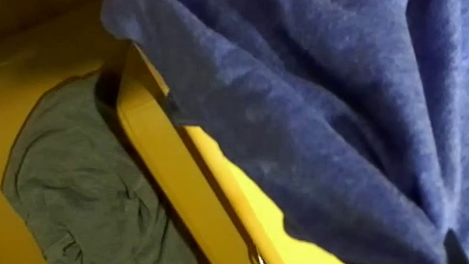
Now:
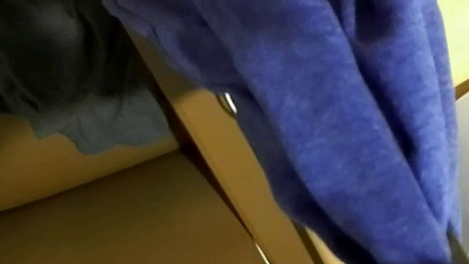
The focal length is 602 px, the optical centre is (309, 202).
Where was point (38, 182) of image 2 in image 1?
out of view
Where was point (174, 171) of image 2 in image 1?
out of view
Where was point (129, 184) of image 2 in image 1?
out of view
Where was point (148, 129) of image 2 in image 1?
out of view
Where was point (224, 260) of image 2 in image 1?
out of view
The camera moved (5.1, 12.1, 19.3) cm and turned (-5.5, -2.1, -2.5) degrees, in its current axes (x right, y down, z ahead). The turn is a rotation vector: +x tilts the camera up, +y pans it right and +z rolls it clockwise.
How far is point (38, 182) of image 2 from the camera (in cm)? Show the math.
Same point in image 1: out of view, so can't triangulate
Estimated depth ≈ 106.4 cm
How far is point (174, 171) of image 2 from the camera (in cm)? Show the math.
Same point in image 1: out of view, so can't triangulate
Estimated depth ≈ 102.7 cm
